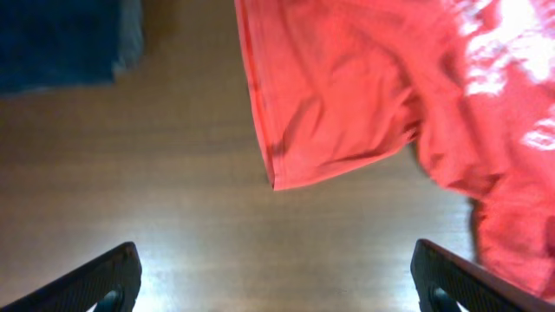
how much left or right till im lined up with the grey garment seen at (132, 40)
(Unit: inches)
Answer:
Left: 7.3 inches.
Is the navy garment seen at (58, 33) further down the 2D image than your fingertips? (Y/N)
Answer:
N.
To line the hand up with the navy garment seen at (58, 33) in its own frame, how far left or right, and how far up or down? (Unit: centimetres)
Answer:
Left: 24.8 centimetres, up: 5.9 centimetres.
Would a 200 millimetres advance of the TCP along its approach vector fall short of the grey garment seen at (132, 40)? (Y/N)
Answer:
Y.
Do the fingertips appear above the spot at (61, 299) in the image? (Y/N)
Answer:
Y.
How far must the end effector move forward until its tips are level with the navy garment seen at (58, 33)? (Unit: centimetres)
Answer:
Approximately 27.3 centimetres.
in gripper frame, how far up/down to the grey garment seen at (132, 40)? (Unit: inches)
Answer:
Up: 1.9 inches.
